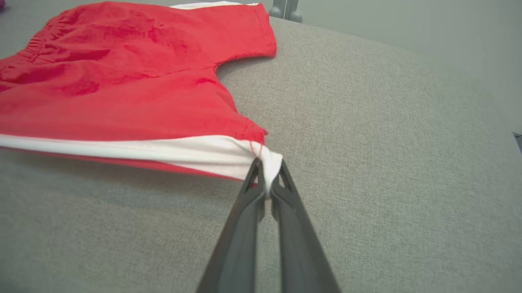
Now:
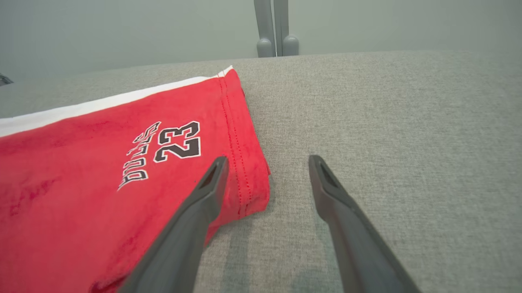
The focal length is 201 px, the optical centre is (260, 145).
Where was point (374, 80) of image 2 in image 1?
[334, 44]
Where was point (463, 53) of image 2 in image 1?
[391, 46]
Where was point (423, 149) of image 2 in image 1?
[342, 77]
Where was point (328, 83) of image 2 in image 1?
[309, 39]
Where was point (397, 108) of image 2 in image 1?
[339, 59]
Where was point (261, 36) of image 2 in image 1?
[274, 6]
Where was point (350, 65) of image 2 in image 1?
[325, 34]
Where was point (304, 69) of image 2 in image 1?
[298, 28]
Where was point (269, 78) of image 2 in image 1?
[276, 27]
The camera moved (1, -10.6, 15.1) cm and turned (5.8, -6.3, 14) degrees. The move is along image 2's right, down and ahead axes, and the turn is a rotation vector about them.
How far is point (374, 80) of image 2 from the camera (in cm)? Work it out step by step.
Match in image 1: (334, 44)
Lens distortion: small
With the camera's turn undone = (334, 44) rotated by (-5.8, 6.3, -14) degrees = (331, 48)
Shift in x = 331 - 374 = -43 px
Pixels from centre = 331 - 260 = 71 px
Depth = (focal length * move right - pixels from centre * move ahead) / shift = (201 * 1 - 71 * 15.1) / (-43) = (201 - 1072.1) / (-43) = -871.1 / (-43) = 20.3 cm
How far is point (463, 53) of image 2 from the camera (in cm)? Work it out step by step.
Match in image 1: (391, 46)
Lens distortion: too large to triangulate
Estimated depth ~ 21.5 cm
